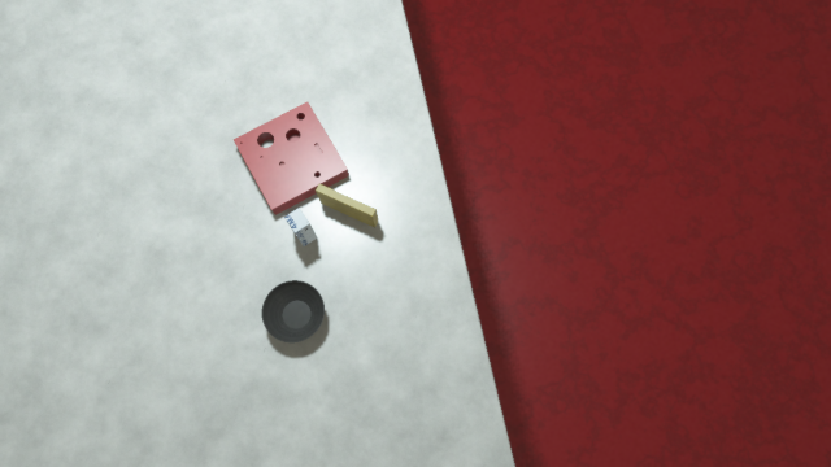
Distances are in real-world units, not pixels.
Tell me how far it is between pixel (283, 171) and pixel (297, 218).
Roughly 11.5 centimetres

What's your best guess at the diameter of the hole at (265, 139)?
Roughly 2.8 centimetres

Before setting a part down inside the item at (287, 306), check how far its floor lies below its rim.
Roughly 3.0 centimetres

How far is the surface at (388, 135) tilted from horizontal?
Roughly 0°

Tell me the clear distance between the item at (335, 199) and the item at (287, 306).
Roughly 13.2 centimetres

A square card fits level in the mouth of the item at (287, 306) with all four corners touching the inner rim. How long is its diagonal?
Roughly 9.4 centimetres

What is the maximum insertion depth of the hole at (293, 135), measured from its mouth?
Roughly 2.0 centimetres

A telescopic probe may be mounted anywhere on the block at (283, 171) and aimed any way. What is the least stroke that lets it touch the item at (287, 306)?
Roughly 12.2 centimetres

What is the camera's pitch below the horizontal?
Roughly 73°

